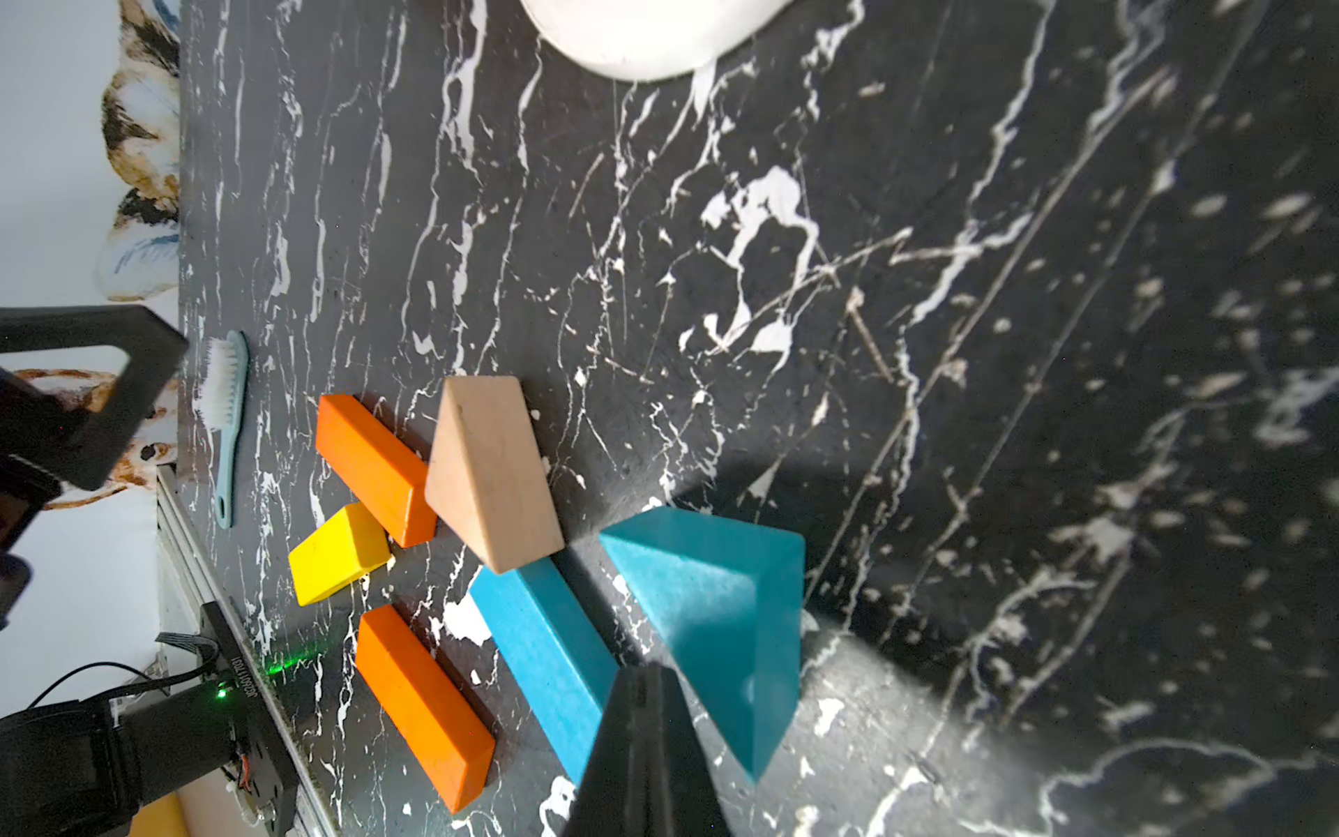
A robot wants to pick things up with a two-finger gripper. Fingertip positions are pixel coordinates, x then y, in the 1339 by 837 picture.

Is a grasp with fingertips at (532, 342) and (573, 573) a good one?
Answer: No

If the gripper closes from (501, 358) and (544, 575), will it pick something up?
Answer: Yes

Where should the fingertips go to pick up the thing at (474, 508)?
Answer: [[501, 347], [532, 582]]

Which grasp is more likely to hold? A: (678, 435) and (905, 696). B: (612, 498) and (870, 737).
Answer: B

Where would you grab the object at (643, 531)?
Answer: [[683, 702], [838, 443]]

